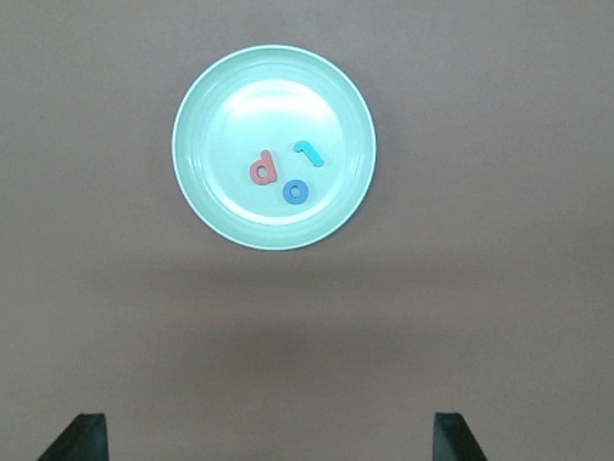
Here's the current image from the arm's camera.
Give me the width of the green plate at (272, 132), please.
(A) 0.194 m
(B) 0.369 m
A

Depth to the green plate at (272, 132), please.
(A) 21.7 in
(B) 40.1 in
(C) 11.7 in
A

